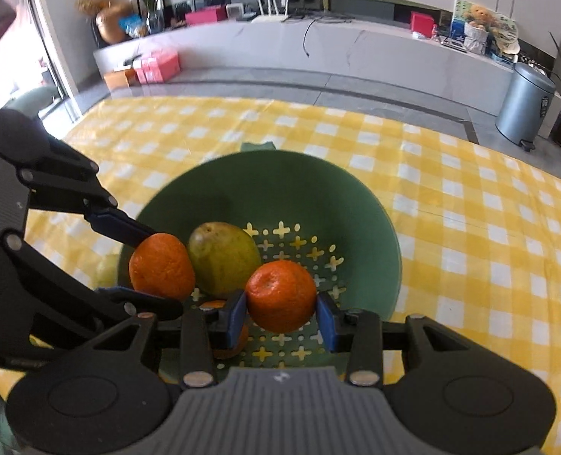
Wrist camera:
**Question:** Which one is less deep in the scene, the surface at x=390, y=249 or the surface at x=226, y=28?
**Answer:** The surface at x=390, y=249

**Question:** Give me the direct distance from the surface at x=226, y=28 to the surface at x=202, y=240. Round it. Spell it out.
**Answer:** One hundred sixty-eight centimetres

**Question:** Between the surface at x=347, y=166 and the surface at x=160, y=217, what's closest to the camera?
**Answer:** The surface at x=160, y=217

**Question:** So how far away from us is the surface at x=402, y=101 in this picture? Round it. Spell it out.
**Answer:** One hundred twenty-two centimetres

